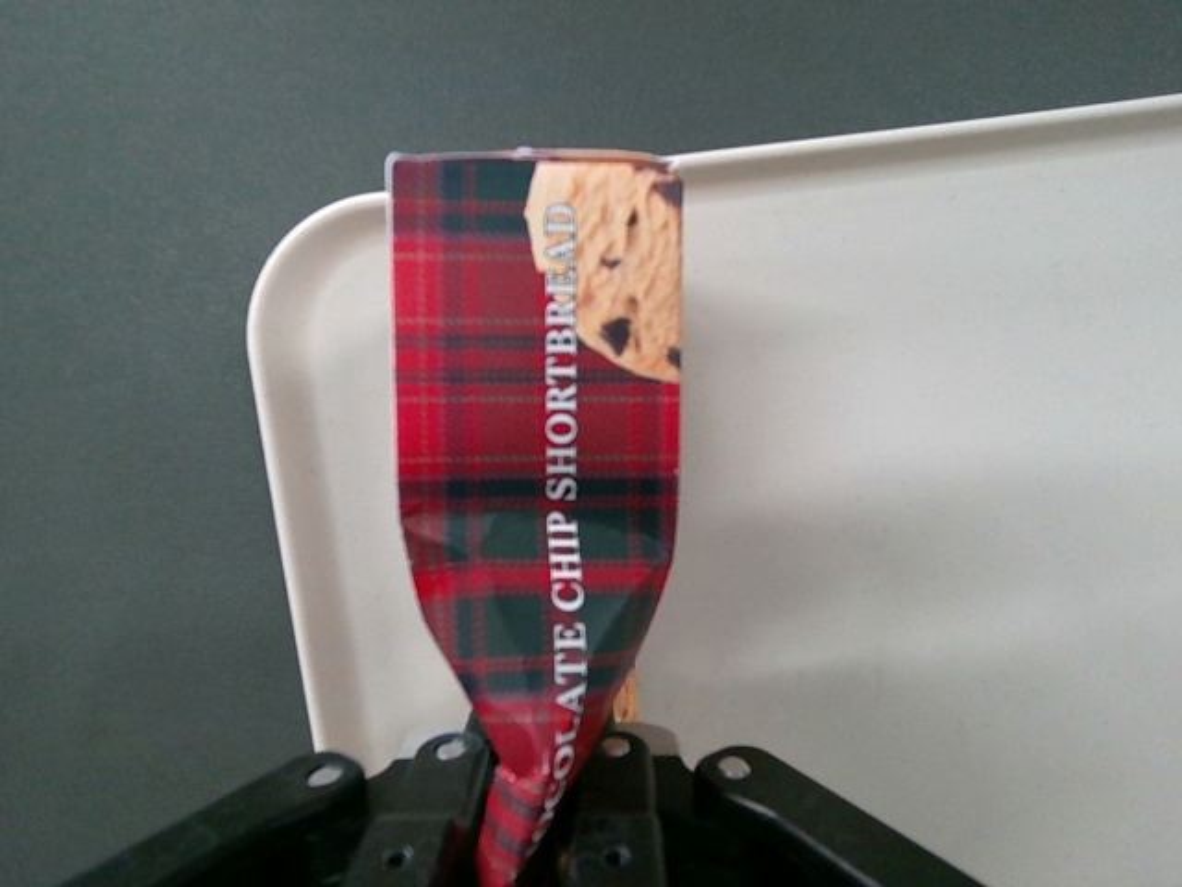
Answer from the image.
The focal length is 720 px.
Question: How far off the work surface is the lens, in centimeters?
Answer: roughly 17.5 centimetres

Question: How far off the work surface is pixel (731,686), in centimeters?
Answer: roughly 0.0 centimetres

